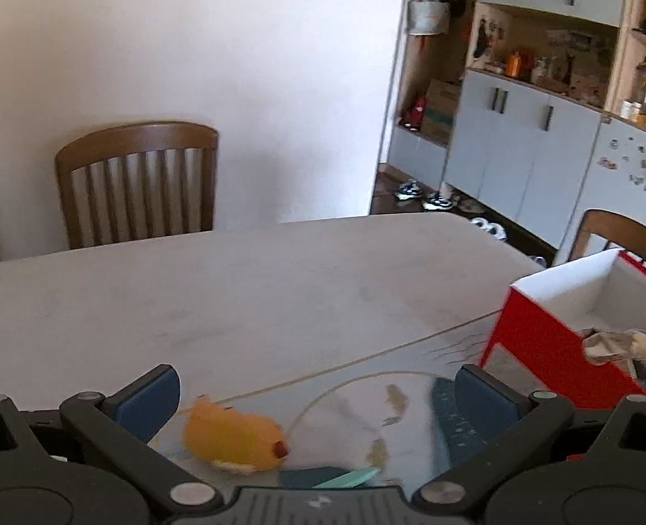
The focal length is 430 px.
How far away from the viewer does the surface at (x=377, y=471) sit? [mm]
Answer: 312 millimeters
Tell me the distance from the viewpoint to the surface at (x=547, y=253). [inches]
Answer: 88.9 inches
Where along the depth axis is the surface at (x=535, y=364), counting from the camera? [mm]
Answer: 358 millimeters
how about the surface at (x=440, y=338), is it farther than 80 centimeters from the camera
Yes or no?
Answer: no
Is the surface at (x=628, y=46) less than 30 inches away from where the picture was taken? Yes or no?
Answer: no
